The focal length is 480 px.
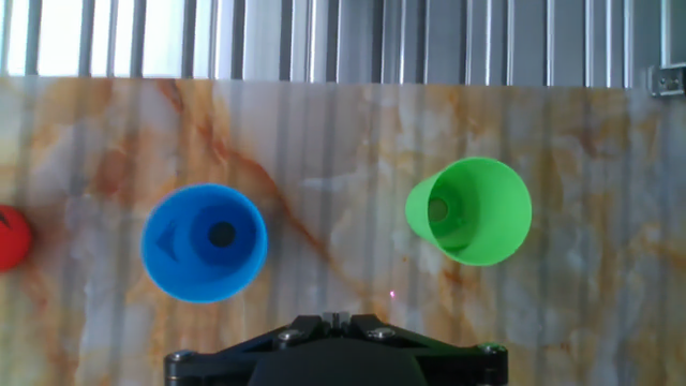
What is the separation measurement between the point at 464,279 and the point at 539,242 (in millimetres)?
77

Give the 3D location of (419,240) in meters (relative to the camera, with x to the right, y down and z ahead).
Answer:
(0.064, 0.045, 0.421)

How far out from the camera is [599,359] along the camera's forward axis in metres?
0.440

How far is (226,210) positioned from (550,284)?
0.292 meters

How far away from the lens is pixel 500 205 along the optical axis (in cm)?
37.1

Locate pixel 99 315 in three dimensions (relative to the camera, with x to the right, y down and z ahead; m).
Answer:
(-0.194, 0.100, 0.383)

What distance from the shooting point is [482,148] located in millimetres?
433

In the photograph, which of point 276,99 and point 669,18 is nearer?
point 276,99

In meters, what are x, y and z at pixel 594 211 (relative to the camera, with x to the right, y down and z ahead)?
(0.227, 0.021, 0.446)

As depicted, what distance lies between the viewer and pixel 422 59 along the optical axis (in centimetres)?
43.0

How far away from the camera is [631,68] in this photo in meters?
0.458

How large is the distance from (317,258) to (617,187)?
11.21 inches

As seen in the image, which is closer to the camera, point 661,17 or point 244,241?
point 244,241

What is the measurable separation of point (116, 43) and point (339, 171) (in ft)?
0.685

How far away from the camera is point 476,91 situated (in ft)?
1.427

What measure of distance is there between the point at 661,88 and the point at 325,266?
13.88 inches

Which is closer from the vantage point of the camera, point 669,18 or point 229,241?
point 229,241

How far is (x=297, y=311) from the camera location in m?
0.404

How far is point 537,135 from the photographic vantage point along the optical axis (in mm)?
441

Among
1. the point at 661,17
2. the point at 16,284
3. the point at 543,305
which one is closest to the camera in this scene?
the point at 16,284

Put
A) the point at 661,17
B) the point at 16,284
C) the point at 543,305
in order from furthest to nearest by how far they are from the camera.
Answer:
1. the point at 661,17
2. the point at 543,305
3. the point at 16,284

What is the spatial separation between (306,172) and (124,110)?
0.153 metres

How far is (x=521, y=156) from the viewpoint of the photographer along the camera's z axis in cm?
43.8
